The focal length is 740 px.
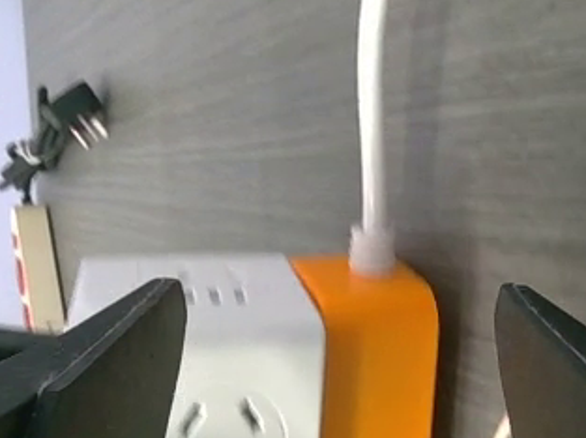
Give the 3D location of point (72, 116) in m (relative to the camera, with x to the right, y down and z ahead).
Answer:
(-0.143, -0.066, 0.486)

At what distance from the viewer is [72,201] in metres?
0.616

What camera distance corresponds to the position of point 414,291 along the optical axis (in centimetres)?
18.7

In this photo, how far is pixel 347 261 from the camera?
0.209 meters

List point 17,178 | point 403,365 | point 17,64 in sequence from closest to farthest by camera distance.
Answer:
point 403,365 → point 17,178 → point 17,64

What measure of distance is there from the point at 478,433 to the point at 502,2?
113 mm

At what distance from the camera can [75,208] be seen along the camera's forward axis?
61.1cm

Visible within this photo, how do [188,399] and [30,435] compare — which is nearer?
[30,435]

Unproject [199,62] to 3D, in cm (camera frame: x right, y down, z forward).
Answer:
(-4.4, -7.4, 34.9)

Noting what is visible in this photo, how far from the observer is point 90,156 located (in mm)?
552

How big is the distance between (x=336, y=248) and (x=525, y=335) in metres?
0.134

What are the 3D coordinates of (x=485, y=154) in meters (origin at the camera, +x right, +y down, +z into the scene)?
(0.049, -0.016, 0.184)

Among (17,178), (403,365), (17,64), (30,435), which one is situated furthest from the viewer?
(17,64)

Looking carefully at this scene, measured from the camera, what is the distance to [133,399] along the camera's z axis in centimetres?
11.6

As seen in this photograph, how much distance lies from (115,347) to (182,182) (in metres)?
0.280

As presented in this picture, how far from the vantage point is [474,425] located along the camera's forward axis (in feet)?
0.646

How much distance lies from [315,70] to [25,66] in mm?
633

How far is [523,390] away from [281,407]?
0.211 feet

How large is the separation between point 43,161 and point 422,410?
1.784ft

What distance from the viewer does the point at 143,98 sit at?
428 millimetres

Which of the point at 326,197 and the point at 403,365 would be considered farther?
the point at 326,197

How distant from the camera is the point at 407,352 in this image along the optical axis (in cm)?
18.5

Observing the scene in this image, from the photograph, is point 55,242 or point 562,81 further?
point 55,242
